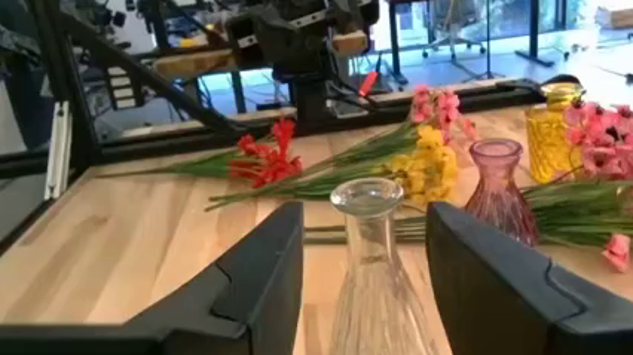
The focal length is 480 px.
Q1. Is the purple vase seen at (497, 205) less than 18 cm away from the gripper tips or not?
(a) Yes
(b) No
A1. (b)

